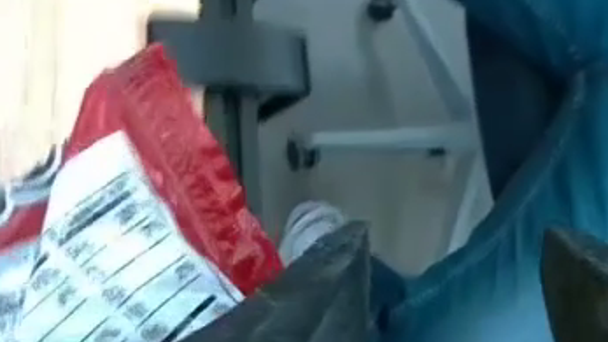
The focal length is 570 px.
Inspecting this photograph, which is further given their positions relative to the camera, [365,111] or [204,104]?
[365,111]

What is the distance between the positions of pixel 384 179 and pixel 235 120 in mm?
937

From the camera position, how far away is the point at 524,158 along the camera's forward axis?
63.9 centimetres

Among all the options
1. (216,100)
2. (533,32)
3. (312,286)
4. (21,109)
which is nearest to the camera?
(312,286)

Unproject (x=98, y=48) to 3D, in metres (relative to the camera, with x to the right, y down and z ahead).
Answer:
(-0.069, -0.042, 0.208)

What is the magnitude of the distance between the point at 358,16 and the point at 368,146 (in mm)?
286

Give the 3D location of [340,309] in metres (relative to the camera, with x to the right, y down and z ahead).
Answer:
(0.005, 0.020, 0.082)

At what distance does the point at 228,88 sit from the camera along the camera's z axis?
217mm

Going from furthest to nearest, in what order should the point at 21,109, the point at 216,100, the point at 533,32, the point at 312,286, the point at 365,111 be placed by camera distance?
1. the point at 365,111
2. the point at 533,32
3. the point at 216,100
4. the point at 21,109
5. the point at 312,286

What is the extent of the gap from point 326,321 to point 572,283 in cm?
4.0

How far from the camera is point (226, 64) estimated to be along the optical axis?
0.22 m

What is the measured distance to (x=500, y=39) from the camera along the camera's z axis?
629 millimetres

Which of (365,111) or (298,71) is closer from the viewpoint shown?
(298,71)

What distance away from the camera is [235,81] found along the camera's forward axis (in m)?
0.22

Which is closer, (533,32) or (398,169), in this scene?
(533,32)

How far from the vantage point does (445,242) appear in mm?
1166

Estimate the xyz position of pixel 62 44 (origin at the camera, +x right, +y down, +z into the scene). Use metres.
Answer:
(-0.079, -0.042, 0.204)

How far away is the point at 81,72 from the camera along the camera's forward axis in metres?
0.20

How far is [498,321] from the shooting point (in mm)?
500

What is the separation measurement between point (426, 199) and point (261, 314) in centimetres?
112.5

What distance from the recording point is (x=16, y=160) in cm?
19.3

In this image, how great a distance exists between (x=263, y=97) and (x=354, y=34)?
981 mm

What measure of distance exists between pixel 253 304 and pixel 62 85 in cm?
15.3
